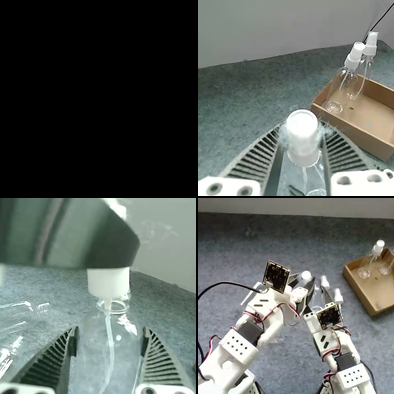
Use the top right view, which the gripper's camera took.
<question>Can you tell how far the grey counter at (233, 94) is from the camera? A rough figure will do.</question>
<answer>Depth: 37cm.</answer>
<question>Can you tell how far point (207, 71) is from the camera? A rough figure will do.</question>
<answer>Depth: 41cm.</answer>
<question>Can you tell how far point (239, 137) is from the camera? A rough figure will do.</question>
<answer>Depth: 30cm.</answer>
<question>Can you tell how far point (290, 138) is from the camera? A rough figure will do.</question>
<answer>Depth: 11cm.</answer>
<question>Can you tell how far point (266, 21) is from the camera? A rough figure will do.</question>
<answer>Depth: 41cm.</answer>
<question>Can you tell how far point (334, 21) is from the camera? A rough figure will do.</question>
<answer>Depth: 50cm.</answer>
